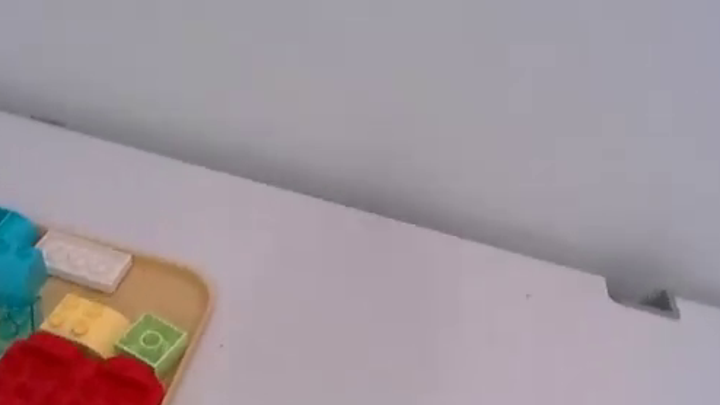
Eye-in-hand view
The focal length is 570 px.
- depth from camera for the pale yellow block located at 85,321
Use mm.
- 359 mm
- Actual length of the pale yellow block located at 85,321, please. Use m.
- 0.04 m
